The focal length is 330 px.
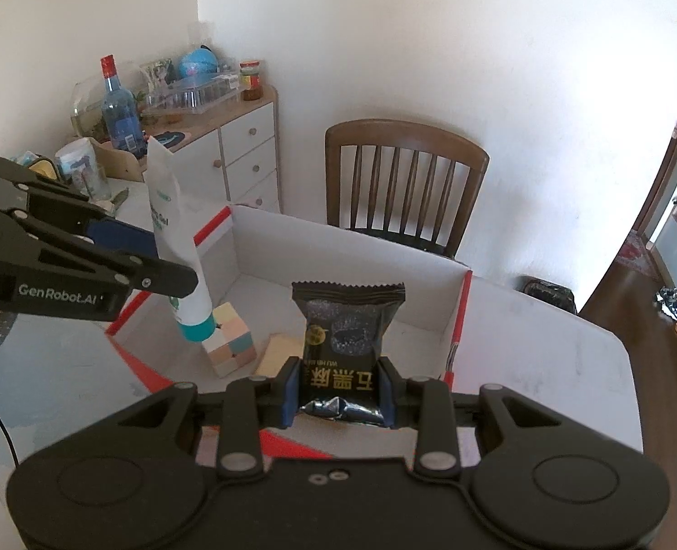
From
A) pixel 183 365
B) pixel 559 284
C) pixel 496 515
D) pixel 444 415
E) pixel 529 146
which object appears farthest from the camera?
pixel 559 284

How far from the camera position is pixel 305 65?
917mm

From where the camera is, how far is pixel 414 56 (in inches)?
30.97

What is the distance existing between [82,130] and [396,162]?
87.0cm

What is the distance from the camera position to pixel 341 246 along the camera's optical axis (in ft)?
1.137

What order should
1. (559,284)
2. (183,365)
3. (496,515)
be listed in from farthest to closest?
(559,284) > (183,365) > (496,515)

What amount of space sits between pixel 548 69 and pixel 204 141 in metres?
0.936

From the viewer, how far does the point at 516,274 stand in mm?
1111

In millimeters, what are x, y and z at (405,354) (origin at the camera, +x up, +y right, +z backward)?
(-86, 73, -355)

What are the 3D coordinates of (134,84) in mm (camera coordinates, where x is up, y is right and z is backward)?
(576, -609, -760)

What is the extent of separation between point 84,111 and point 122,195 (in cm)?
34.4

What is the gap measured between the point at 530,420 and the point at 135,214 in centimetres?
64.7

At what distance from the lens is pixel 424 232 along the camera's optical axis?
40.64 inches

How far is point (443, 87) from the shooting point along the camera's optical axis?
32.15 inches

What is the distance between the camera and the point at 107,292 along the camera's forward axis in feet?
0.328

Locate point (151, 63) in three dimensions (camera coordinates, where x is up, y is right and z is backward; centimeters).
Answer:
(68.3, -59.7, -80.2)

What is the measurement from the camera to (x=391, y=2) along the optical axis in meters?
0.695

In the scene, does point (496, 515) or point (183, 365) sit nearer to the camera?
point (496, 515)

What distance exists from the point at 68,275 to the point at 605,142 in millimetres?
1108

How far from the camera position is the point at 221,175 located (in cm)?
90.1

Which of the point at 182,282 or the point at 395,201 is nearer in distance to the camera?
the point at 182,282

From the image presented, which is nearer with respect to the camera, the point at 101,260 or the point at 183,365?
the point at 101,260

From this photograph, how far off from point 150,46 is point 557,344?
127.5 cm
